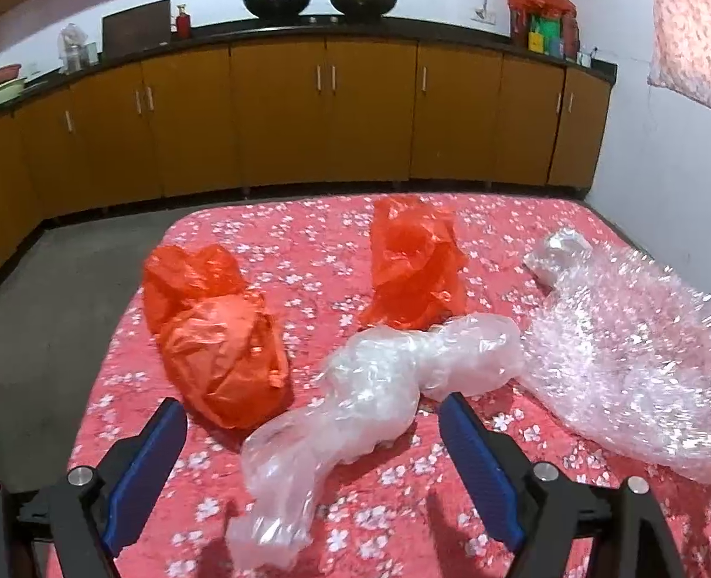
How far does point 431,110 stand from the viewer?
55.52 inches

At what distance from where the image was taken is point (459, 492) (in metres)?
0.149

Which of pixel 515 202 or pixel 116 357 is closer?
pixel 116 357

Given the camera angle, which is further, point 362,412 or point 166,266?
point 166,266

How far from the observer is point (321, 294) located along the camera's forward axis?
26.1 cm

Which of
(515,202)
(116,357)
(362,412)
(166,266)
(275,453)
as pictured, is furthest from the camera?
(515,202)

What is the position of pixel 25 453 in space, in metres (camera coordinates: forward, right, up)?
(0.550, -0.820, -0.415)

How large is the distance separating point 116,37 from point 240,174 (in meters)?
1.160

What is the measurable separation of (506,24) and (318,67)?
1.337 meters

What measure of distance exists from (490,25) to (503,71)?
66.2cm

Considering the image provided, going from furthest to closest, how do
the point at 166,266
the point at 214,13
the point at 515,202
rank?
1. the point at 214,13
2. the point at 515,202
3. the point at 166,266

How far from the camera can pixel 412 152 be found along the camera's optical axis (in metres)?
1.525

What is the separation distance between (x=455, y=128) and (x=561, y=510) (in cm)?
166.2

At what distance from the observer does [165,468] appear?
0.083 metres

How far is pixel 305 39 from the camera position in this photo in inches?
45.55

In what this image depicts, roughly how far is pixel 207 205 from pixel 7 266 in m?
1.081

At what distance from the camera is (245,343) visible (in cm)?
15.0

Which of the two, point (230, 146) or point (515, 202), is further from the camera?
point (230, 146)

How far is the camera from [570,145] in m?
1.564

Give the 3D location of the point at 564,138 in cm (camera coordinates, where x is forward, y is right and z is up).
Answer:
(154.0, 110.8, 77.7)

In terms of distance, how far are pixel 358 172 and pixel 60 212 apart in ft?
4.951

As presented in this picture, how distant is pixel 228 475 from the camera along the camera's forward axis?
152mm

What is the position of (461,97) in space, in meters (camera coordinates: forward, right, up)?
(1.386, 0.481, 0.834)
